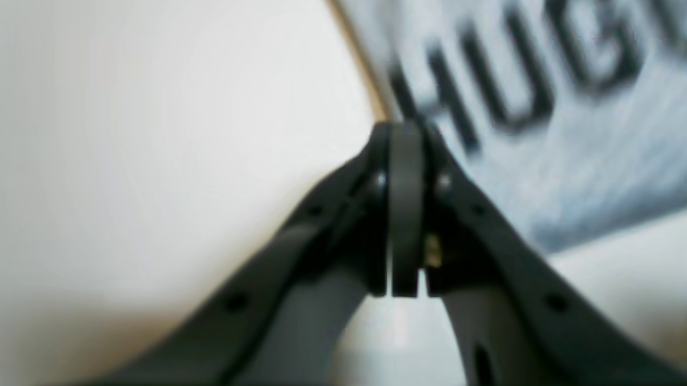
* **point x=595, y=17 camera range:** 4.8 inches
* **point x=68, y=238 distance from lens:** 6.9 inches
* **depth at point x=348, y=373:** 6.1 inches
